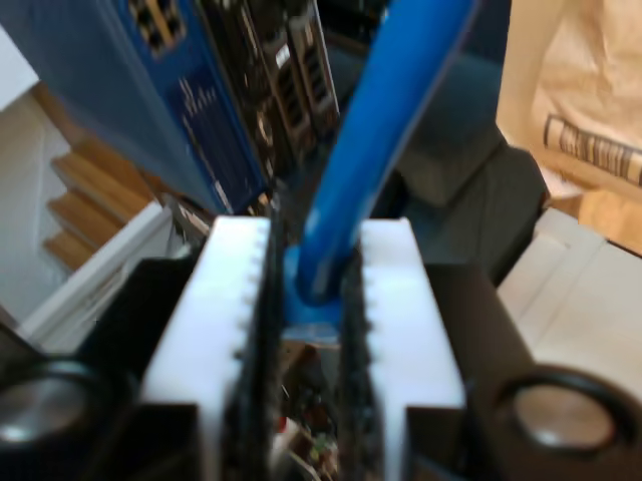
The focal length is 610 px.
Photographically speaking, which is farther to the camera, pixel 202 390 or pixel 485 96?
pixel 485 96

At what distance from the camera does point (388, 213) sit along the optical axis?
100.2 centimetres

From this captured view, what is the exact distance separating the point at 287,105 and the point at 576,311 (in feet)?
5.092

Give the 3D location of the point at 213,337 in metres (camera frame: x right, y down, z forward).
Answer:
(-0.014, 0.012, 0.074)

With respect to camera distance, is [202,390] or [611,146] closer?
[202,390]

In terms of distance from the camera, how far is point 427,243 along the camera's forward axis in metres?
0.985

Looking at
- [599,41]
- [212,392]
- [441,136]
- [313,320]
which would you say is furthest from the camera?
[441,136]

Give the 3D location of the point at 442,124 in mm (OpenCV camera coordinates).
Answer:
(171, -170, 914)

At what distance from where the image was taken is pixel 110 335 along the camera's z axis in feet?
0.246

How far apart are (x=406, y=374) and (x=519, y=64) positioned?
386 mm

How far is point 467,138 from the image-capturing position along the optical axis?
89.6cm

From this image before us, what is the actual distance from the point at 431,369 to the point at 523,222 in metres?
1.368

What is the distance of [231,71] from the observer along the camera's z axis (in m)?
0.379

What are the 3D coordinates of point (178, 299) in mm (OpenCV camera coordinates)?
(-20, 8, 82)

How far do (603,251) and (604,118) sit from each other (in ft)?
5.057

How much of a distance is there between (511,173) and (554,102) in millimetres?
745

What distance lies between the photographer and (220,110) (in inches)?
15.55

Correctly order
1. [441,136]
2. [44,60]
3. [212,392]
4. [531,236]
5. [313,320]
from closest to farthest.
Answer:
[212,392]
[313,320]
[44,60]
[441,136]
[531,236]

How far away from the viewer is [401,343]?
0.243 feet

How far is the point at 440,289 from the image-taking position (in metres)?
0.086

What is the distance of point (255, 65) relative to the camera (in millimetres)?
390

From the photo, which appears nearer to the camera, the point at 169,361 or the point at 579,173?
the point at 169,361

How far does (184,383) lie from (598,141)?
0.385 m
